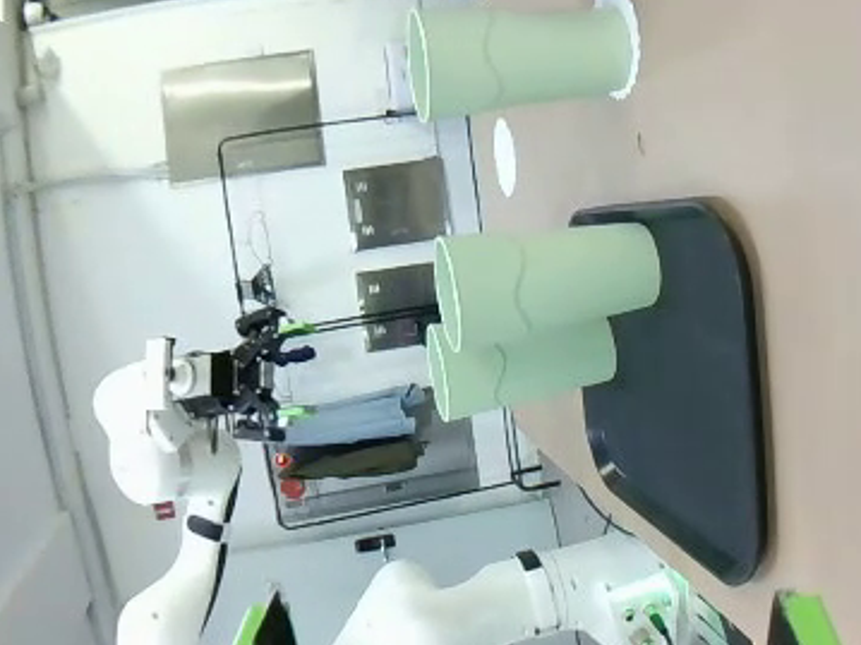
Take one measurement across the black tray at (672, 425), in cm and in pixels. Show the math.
True size ~ 26.6 cm
Opposite edges: (661, 202), (685, 548)
Size in the image = sqrt((685 - 661)**2 + (548 - 202)**2) = 347 px
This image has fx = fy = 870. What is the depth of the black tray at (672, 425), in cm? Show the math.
Depth = focal length * true size / size in the image = 870 * 26.6 / 347 = 66.7 cm
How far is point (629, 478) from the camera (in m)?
0.783
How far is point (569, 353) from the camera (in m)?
0.756
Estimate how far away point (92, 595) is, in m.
4.010
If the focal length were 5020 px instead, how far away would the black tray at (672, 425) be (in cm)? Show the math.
Depth = focal length * true size / size in the image = 5020 * 26.6 / 347 = 384.8 cm
